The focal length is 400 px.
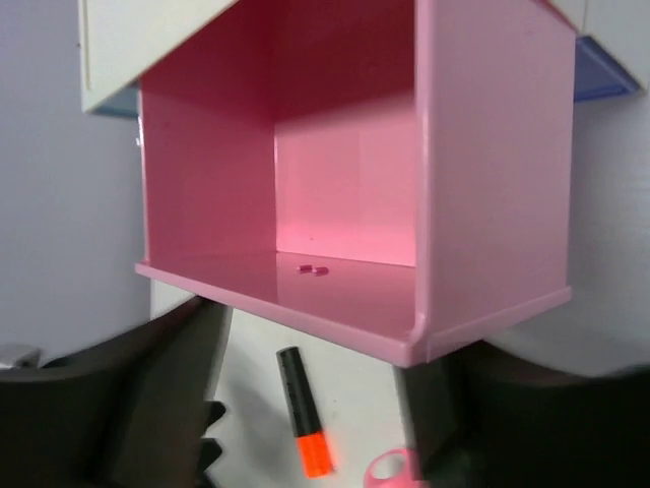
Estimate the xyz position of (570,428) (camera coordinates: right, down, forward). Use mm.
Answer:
(29, 21, 47)

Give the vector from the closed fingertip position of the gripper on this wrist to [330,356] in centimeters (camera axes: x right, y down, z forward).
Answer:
(1.1, 6.9, 17.1)

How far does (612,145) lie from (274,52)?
0.166 m

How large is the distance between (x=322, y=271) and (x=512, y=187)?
0.227 feet

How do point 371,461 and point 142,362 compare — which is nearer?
point 142,362

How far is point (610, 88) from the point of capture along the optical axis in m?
0.161

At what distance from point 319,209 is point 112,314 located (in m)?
0.616

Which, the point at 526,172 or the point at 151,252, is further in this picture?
the point at 151,252

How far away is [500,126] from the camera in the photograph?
84 millimetres

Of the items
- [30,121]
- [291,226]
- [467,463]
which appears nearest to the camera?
[467,463]

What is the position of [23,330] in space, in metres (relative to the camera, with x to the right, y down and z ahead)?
(-0.458, 0.123, 0.597)

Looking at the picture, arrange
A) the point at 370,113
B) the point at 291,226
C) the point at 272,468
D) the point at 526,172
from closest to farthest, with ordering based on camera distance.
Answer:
the point at 526,172 → the point at 370,113 → the point at 291,226 → the point at 272,468

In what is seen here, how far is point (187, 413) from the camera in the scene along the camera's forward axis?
0.346 feet

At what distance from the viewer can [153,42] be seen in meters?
0.139

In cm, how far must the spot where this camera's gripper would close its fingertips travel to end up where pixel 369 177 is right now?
5.4

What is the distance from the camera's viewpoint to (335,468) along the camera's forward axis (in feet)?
1.058

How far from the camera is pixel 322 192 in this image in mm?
190

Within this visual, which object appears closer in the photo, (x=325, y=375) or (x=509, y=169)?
(x=509, y=169)

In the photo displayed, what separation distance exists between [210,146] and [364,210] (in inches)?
3.32

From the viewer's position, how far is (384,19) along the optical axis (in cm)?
15.1

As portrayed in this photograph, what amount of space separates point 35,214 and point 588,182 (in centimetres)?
67.2

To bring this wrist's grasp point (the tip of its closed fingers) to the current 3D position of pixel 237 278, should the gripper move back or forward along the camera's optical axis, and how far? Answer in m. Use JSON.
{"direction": "back", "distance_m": 0.018}

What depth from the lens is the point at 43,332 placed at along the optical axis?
613mm

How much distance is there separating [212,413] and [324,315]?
0.327 metres

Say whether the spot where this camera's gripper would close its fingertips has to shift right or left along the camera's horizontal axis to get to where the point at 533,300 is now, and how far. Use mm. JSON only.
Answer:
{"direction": "right", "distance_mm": 58}

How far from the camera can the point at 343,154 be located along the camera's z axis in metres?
0.177

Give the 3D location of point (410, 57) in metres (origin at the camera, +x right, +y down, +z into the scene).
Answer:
(0.032, -0.071, 0.146)
